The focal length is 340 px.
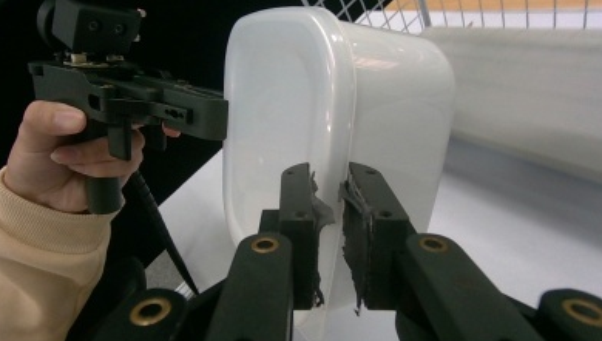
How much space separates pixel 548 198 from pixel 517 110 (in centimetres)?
8.9

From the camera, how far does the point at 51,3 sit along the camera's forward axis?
0.214m

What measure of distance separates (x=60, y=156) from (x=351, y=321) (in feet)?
0.814

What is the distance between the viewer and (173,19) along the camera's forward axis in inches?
41.55

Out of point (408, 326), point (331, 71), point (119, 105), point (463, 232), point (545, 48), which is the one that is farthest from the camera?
point (545, 48)

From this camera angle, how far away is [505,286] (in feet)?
0.758

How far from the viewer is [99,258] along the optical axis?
1.040 ft

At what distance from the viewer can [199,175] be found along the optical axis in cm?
52.6

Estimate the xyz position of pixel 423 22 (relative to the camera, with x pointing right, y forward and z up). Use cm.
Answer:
(16.6, 45.3, 20.1)

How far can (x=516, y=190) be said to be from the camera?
270 millimetres

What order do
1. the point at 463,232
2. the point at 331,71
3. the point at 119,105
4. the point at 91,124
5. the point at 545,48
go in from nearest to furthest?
the point at 331,71, the point at 119,105, the point at 91,124, the point at 463,232, the point at 545,48

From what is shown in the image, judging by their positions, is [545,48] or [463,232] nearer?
[463,232]

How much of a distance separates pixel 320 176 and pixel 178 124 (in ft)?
0.389

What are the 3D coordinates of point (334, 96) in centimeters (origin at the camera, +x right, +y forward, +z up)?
(1.0, 9.9, 2.2)

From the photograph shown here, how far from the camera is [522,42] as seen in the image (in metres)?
0.347

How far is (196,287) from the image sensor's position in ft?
1.230

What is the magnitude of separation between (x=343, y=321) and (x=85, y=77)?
9.79 inches

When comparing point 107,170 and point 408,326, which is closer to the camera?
point 408,326

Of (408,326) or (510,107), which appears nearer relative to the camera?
(408,326)

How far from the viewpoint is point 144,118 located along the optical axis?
7.76 inches

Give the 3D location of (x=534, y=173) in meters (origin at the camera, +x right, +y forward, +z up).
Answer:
(0.190, 0.271, -0.002)

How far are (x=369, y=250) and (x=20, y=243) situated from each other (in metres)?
0.319

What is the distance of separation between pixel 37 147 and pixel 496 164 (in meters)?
0.358
